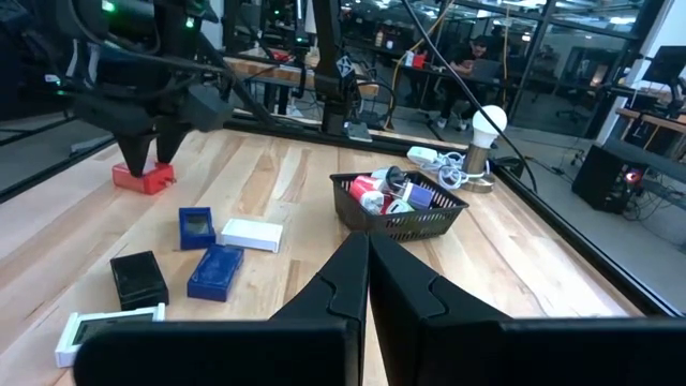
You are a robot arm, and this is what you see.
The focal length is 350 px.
the red block at column 158, row 178 approach depth from the gripper tips ... 33 cm.
side offset from the gripper to the red block at column 158, row 178 ... Left by 25 cm.
